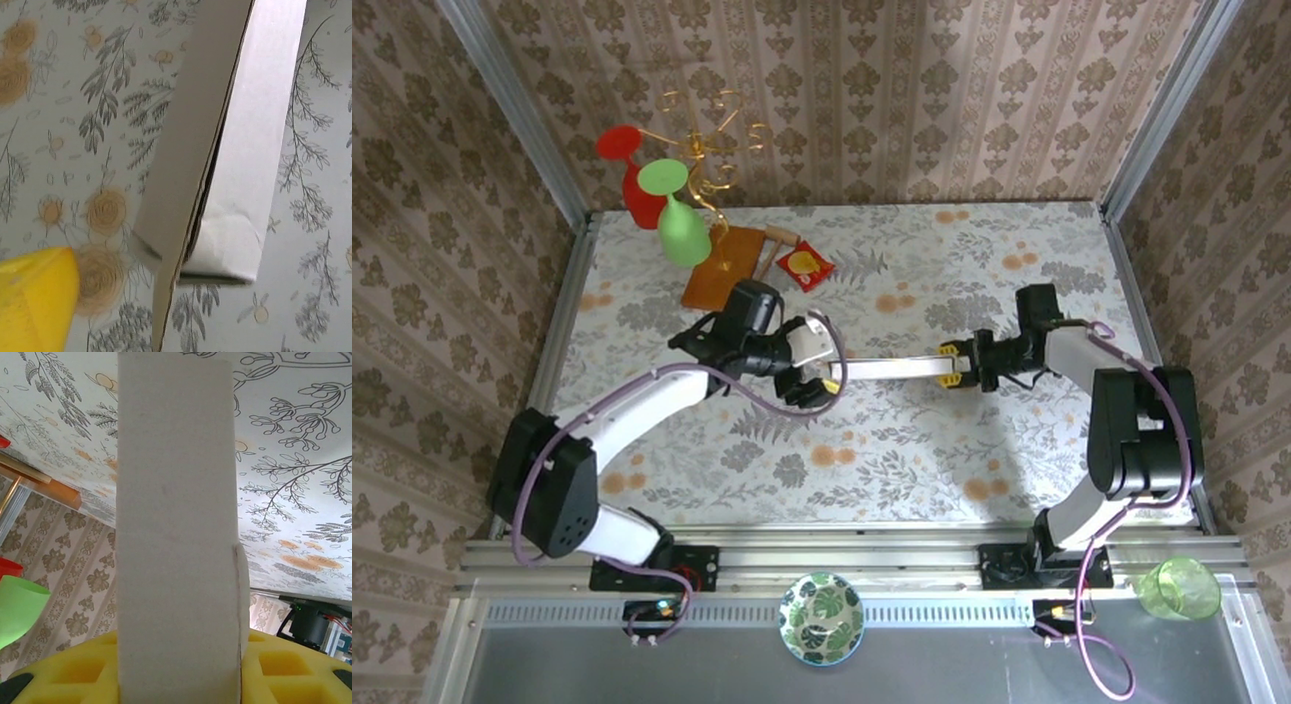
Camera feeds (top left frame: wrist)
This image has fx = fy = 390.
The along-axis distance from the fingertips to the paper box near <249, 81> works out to 5.5 centimetres.
